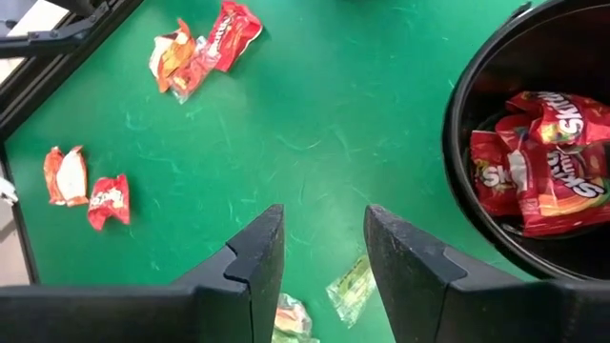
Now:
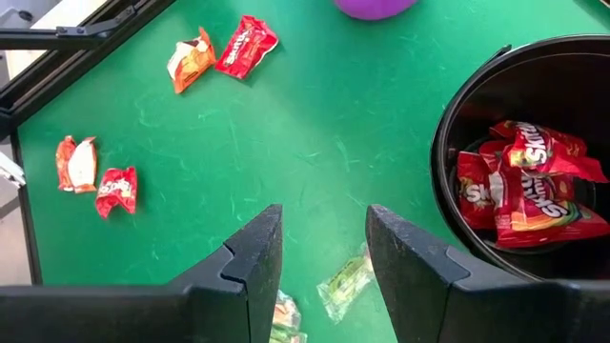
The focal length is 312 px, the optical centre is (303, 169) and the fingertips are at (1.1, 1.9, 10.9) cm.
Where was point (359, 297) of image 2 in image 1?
[371, 298]
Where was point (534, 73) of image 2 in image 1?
[557, 33]
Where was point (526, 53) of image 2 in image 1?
[550, 10]
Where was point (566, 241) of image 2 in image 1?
[603, 223]
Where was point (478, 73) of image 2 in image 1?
[494, 39]
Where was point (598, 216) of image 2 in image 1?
out of view
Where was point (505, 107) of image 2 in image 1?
[521, 76]
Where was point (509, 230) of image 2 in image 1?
[538, 215]
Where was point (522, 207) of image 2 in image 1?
[551, 188]
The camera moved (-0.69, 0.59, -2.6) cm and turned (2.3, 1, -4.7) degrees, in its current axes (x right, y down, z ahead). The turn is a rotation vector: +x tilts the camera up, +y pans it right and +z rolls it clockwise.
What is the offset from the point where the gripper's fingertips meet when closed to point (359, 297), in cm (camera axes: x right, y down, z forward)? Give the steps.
In image 1: (371, 298)
Lens distortion: small
Without the rotation = (371, 298) rotated by (-2.3, -1, 4.7) degrees = (355, 317)
Disparity in y = 317 - 297 = 20 px
Pixels from centre = 317 - 169 = 148 px
Depth = (focal length * move down - pixels from centre * move ahead) / disparity = (312 * 0.59 - 148 * (-2.6)) / 20 = (184.08 - (-384.8)) / 20 = 568.88 / 20 = 28.4 cm
Right of the camera = (x - centre x) * depth / focal length = (359 - 303) * 28.4 / 312 = 5.1 cm
Down from the camera = (y - centre y) * depth / focal length = (297 - 169) * 28.4 / 312 = 11.7 cm
From the fingertips = (right, down, depth) - fingertips = (5.1, 11.7, 28.4) - (1.1, 1.9, 10.9) = (4.0, 9.8, 17.5) cm
Between the fingers? no
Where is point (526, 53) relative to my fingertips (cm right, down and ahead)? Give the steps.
In image 1: (550, 10)
Lens distortion: small
Without the rotation = (550, 10) rotated by (-2.3, -1, 4.7) degrees = (548, 47)
Disparity in x = 548 - 526 = 22 px
Pixels from centre = 548 - 303 = 245 px
Depth = (focal length * move right - pixels from centre * move ahead) / disparity = (312 * (-0.69) - 245 * (-2.6)) / 22 = (-215.28 - (-637)) / 22 = 421.72 / 22 = 19.2 cm
Right of the camera ~ 13.9 cm
Down from the camera ~ -7.2 cm
From the fingertips = (right, down, depth) - fingertips = (13.9, -7.2, 19.2) - (1.1, 1.9, 10.9) = (12.8, -9.1, 8.3) cm
Between the fingers? no
